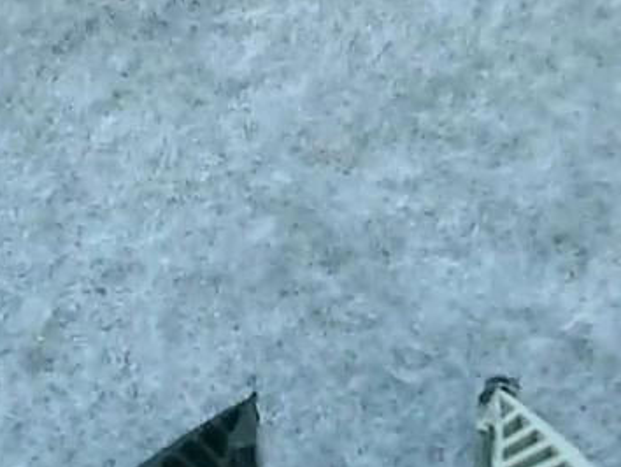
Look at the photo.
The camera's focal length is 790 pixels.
What is the direct line distance between pixel (281,274) and pixel (97,336) (mm)? Use a full sentence.
distance from pixel (281,274) to pixel (97,336) is roughly 36 mm
Estimate the distance from the camera to pixel (411,23). Use mm. Use a full sentence.
The range from the camera to pixel (411,23) is 148 mm.
Where along the depth axis is pixel (549,109), counting from the camera (mm)? Use a full sentence.
The camera is separated from pixel (549,109) by 138 mm.
Check: pixel (490,4) nearer than 320 mm to camera? True or false?
True
So how far is pixel (490,4) from pixel (411,23) (mm)? Use a full sentence.
The segment joining pixel (490,4) and pixel (411,23) has a length of 14 mm.
Estimate, in the real 3D scene, the distance from pixel (549,109) to pixel (381,206). Use mm. Use a full sentence.
Pixel (381,206) lies at a distance from pixel (549,109) of about 32 mm.
Distance of pixel (97,336) from the lens (mm)? Use a full sentence.
In camera coordinates, pixel (97,336) has a depth of 144 mm.
